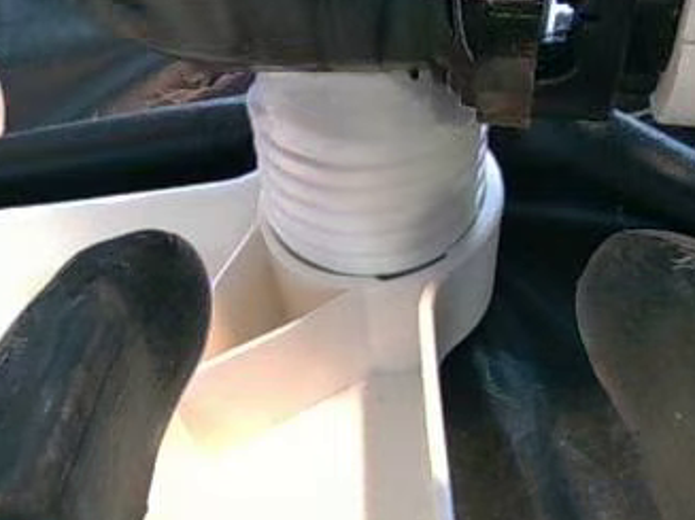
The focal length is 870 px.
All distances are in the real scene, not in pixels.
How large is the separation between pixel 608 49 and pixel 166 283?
0.251ft

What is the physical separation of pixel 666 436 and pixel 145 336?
51mm

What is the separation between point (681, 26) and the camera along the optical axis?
4.82 inches

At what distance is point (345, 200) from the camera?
172mm

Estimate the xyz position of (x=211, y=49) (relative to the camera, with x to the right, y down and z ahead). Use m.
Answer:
(-0.022, -0.033, 0.131)

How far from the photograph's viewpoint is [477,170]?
18.3cm

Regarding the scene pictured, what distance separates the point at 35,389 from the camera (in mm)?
67

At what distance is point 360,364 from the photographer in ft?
0.647

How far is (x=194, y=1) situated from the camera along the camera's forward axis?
0.409ft

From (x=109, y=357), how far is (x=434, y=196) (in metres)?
0.111

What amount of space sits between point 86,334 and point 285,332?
111 mm

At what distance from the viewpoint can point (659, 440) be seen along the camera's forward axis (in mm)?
85

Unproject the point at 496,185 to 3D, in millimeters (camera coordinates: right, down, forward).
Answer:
(33, -17, 195)

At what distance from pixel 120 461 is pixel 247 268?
108mm

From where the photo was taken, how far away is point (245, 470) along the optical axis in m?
0.193

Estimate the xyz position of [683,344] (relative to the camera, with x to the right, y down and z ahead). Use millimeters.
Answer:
(31, 8, 80)

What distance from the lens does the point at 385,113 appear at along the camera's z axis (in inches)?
5.96

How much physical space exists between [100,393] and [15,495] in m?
0.012
